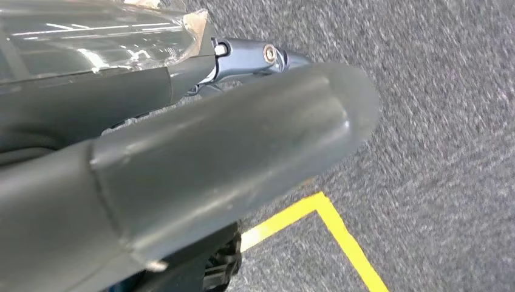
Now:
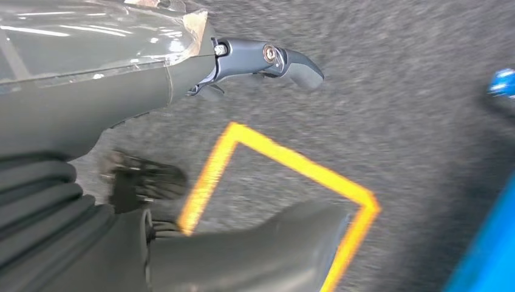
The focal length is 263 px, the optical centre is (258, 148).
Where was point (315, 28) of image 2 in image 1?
out of view
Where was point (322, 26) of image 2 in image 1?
out of view
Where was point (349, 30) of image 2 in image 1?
out of view
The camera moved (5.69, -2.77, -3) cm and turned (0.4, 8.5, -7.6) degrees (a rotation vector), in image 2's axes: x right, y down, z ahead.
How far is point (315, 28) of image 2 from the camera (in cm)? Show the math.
Same point in image 1: out of view, so can't triangulate
Depth: about 50.7 cm
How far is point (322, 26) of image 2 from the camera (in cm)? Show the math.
Same point in image 1: out of view, so can't triangulate
Depth: about 50.5 cm
